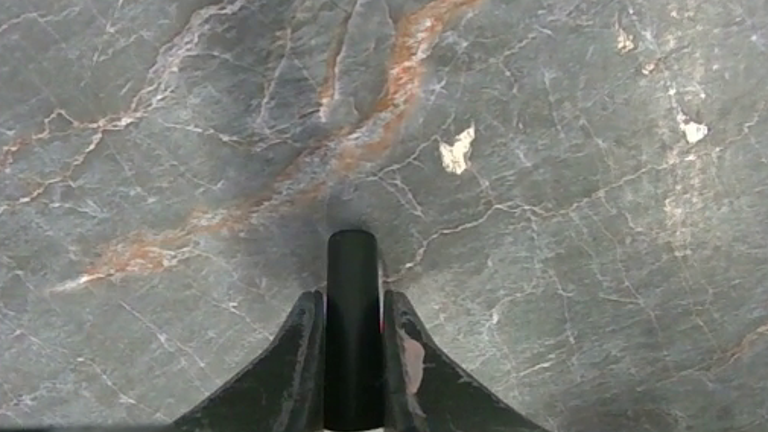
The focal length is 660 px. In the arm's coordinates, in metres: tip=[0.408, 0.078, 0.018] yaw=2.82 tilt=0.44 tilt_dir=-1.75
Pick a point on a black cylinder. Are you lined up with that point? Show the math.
Black cylinder: pixel (353, 257)
Going straight down, the gripper lands at: (356, 307)
Offset right in the picture ≈ 0.000 m
Offset up in the picture ≈ 0.014 m
Picture right, in the arm's axes = (cos(yaw), sin(yaw)) = (cos(2.82), sin(2.82)) = (-0.949, 0.316)
Picture up, in the arm's axes = (-sin(yaw), cos(yaw)) = (-0.316, -0.949)
Move = offset right × picture right + offset up × picture up = 0.000 × (-0.949, 0.316) + 0.014 × (-0.316, -0.949) = (-0.004, -0.013) m
Goal = tip + move = (0.408, 0.078) + (-0.004, -0.013) = (0.404, 0.065) m
Distance to move = √((-0.004)² + (-0.013)²) = 0.014 m
Lined up (within 0.02 m)? 0.014 < 0.02, so yes
